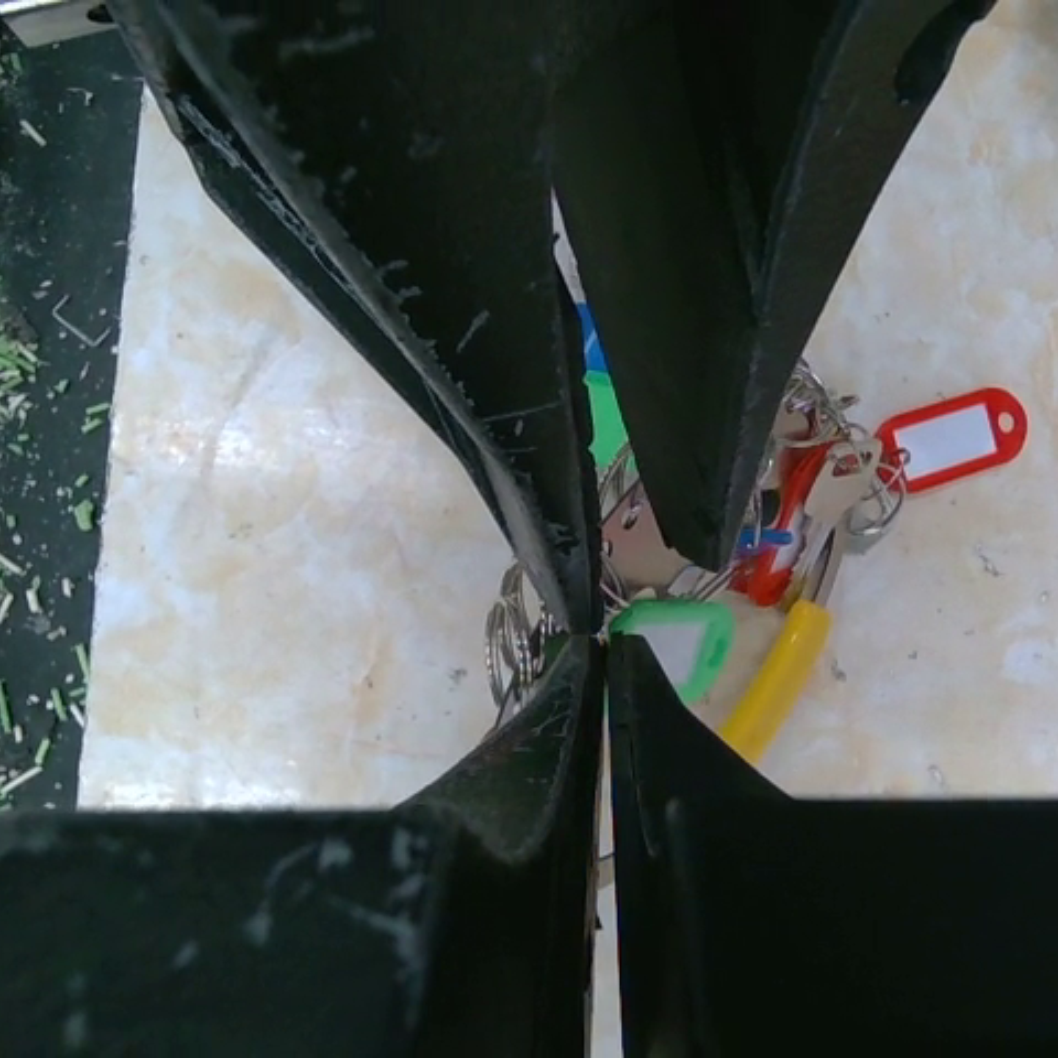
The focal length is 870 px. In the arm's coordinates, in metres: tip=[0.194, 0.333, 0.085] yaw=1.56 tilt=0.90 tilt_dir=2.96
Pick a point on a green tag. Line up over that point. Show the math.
Green tag: at (686, 644)
Spot straight below the gripper: (554, 616)
Error right in the image ~ 0.021 m
Error up in the image ~ -0.002 m
Image right, in the arm's axes = (cos(yaw), sin(yaw)) = (cos(1.56), sin(1.56)) = (0.011, 1.000)
Image up, in the arm's axes = (-sin(yaw), cos(yaw)) = (-1.000, 0.011)
Move = error right * image right + error up * image up = 0.021 * (0.011, 1.000) + (-0.002) * (-1.000, 0.011) = (0.002, 0.021) m
Target = tip + move = (0.194, 0.333) + (0.002, 0.021) = (0.196, 0.354) m
Distance to move = sqrt(0.002**2 + 0.021**2) = 0.021 m
Lined up before moving (within 0.02 m)? 0.021 >= 0.02, so no
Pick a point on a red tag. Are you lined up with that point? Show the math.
Red tag: at (966, 435)
Spot straight below the gripper: (554, 616)
Error right in the image ~ 0.114 m
Error up in the image ~ 0.050 m
Image right, in the arm's axes = (cos(yaw), sin(yaw)) = (cos(1.56), sin(1.56)) = (0.011, 1.000)
Image up, in the arm's axes = (-sin(yaw), cos(yaw)) = (-1.000, 0.011)
Move = error right * image right + error up * image up = 0.114 * (0.011, 1.000) + 0.050 * (-1.000, 0.011) = (-0.049, 0.115) m
Target = tip + move = (0.194, 0.333) + (-0.049, 0.115) = (0.145, 0.448) m
Distance to move = sqrt((-0.049)**2 + 0.115**2) = 0.125 m
Lined up (within 0.02 m)? 0.125 >= 0.02, so no
